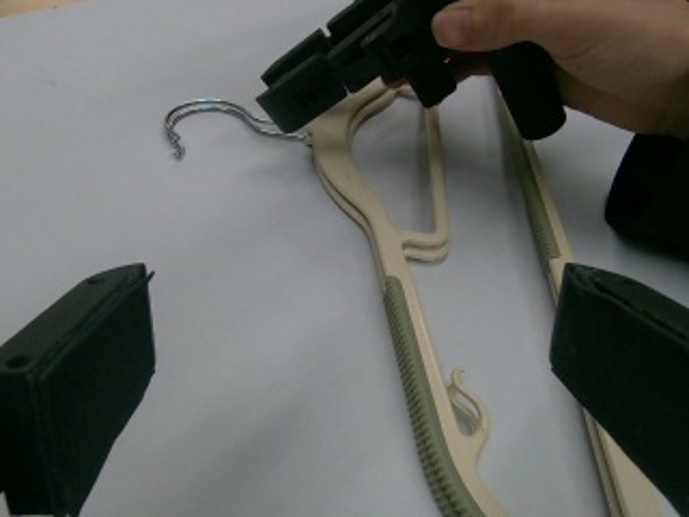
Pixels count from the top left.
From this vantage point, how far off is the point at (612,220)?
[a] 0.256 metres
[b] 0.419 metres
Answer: [a]
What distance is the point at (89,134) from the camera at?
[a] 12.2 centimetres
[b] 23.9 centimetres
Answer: [b]
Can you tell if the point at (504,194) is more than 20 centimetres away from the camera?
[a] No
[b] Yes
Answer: [b]
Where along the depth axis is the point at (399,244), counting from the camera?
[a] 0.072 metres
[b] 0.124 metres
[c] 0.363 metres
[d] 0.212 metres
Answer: [d]
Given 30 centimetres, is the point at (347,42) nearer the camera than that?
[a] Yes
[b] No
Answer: [a]
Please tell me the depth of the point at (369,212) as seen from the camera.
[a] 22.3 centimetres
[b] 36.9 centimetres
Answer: [a]
